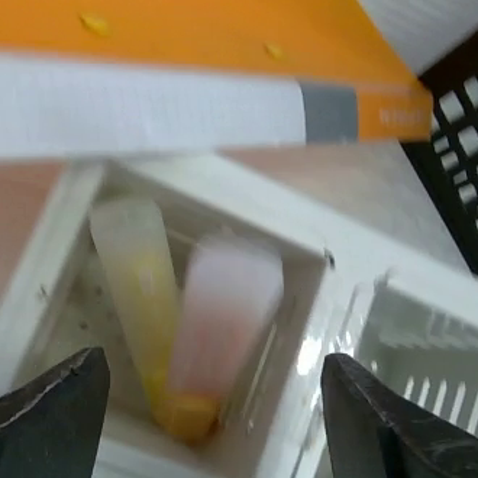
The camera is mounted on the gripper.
Input: Which side of the yellow highlighter located at <135, 288>, left or right from the camera's view, is nearer to the pink highlighter located at <231, 317> for a hand to reach in?
Output: right
Input: To push the yellow highlighter located at <135, 288> off the farther of the photo's left and right edges, which side of it do I poke, left or right?
Output: left
Input: Assuming x increases rightward, does the organizer located at <461, 368> have a larger x-coordinate than the image's centre pixel?
Output: yes
